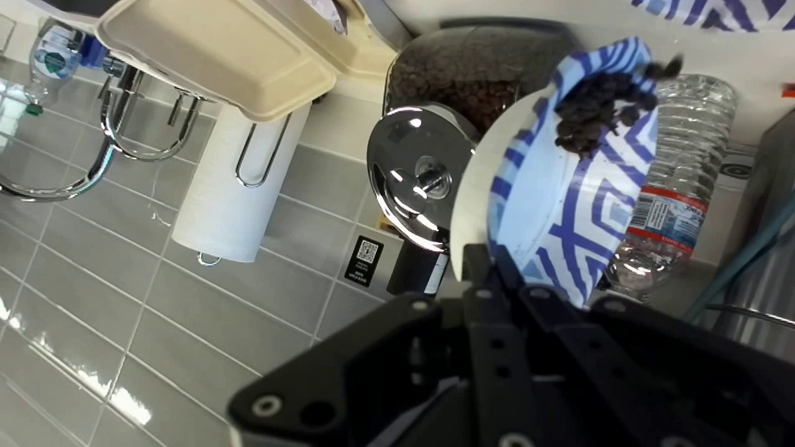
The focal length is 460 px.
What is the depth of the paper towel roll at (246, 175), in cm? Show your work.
Actual size ≈ 12.8 cm
Edge pixels: (201, 159), (280, 188)
Size in the image = √((280 − 201)² + (188 − 159)²) = 84 px
Depth = focal length × actual size ÷ size in the image = 460 × 12.8 ÷ 84 = 70.1 cm
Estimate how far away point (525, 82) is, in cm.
32.8
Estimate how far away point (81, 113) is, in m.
1.081
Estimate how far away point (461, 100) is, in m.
0.346
